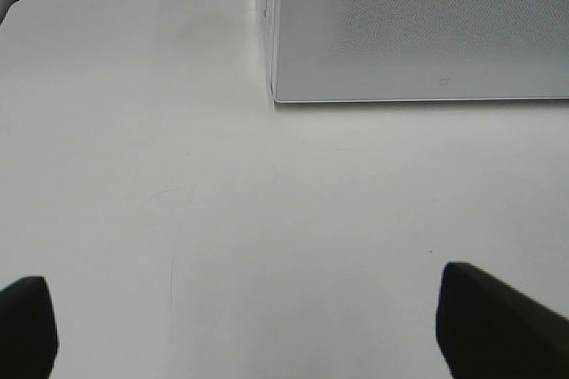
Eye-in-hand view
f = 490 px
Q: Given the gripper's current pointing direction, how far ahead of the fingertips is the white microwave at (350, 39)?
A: ~15.6 in
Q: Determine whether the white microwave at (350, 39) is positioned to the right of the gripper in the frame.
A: yes
